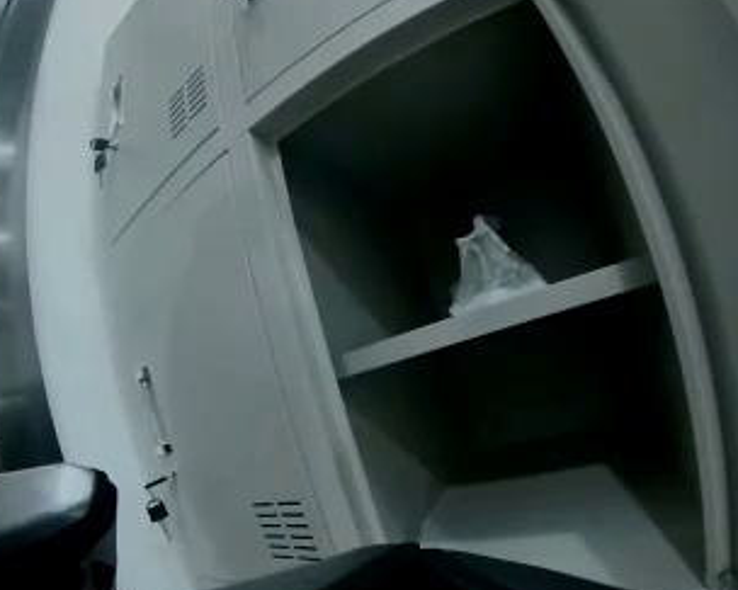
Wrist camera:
closer: the point at column 501, row 540 or the point at column 474, row 525 ... the point at column 501, row 540
more remote of the point at column 571, row 285 and the point at column 265, row 86 ... the point at column 265, row 86
camera-to-bag at pixel column 494, row 268 distance ... 12.6 in
range to the point at column 421, row 35 ... 10.2 in
